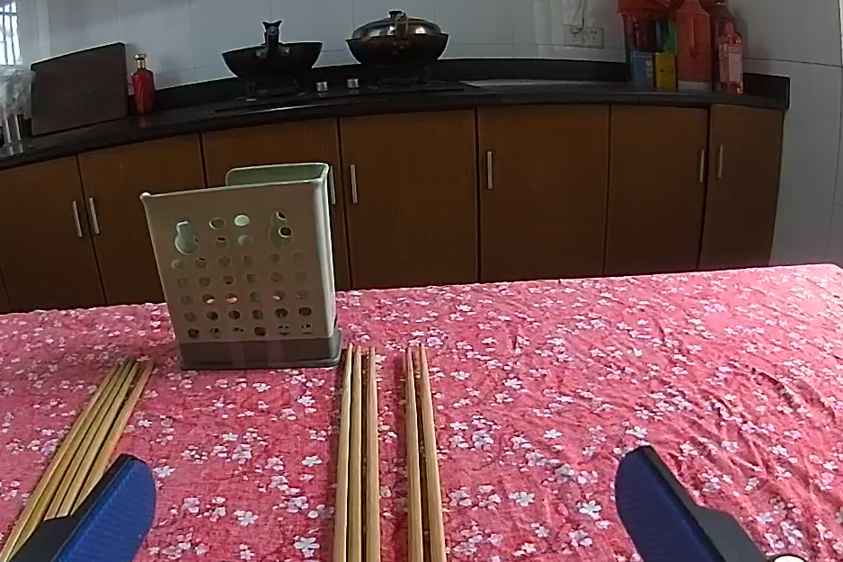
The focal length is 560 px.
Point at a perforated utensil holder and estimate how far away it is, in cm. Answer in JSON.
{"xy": [244, 251], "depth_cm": 37.9}
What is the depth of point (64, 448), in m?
0.319
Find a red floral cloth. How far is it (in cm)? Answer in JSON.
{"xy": [754, 396], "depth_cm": 32.9}
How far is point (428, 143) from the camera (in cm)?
146.6
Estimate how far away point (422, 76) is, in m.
1.658
